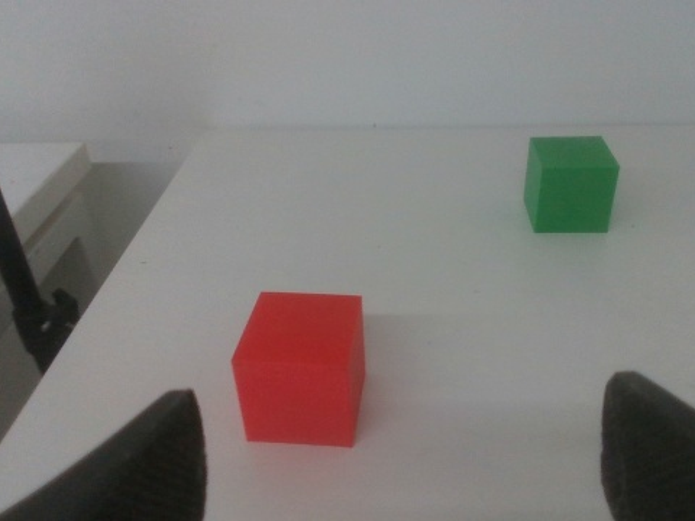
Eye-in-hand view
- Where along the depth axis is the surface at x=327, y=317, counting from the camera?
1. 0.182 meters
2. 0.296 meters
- 2. 0.296 meters
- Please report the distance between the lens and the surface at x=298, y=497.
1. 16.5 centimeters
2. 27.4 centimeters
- 2. 27.4 centimeters
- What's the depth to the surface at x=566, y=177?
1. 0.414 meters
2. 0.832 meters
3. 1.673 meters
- 1. 0.414 meters
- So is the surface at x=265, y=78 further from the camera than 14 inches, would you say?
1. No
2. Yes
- 2. Yes
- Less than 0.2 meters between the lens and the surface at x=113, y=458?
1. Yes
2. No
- 1. Yes
